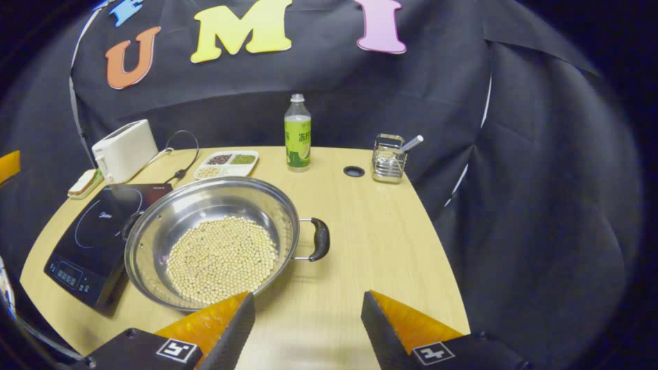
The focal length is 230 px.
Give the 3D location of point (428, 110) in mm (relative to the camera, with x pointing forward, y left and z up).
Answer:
(729, -370, 320)

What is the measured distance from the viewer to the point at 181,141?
67.6 cm

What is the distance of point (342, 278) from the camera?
0.303 meters

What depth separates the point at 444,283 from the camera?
29.3cm

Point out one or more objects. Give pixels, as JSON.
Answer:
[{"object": "cooktop", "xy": [99, 240]}]

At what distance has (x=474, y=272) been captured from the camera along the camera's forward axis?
2.250 feet

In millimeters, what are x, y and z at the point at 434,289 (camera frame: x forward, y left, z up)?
(284, -171, -176)

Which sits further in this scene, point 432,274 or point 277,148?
point 277,148

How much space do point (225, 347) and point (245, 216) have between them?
32.7 centimetres

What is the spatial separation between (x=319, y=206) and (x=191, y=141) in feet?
1.949

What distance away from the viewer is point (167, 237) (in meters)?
0.300

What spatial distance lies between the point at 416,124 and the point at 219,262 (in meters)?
0.792

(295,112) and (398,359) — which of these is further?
(295,112)

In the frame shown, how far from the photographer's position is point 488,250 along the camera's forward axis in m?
0.647

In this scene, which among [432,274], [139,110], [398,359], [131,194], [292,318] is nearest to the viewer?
[398,359]

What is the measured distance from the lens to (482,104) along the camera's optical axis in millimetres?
683

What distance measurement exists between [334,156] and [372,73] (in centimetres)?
36.4

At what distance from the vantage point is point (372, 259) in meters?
0.337
